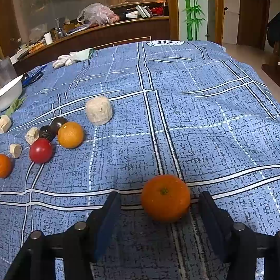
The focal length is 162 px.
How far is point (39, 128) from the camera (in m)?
0.202
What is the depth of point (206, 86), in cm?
22.8
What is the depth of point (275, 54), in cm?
190.9
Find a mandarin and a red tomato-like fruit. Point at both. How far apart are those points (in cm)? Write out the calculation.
Mandarin: at (165, 197), depth ~ 10.0 cm
Red tomato-like fruit: at (40, 150), depth ~ 14.8 cm
Difference in the image plane ~ 14.3 cm
Depth difference = 14.8 - 10.0 = 4.8 cm
Total distance = sqrt(difference in the image plane**2 + depth difference**2) = sqrt(14.3**2 + 4.8**2) = 15.1 cm
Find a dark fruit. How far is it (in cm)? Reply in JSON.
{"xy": [50, 131], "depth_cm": 17.8}
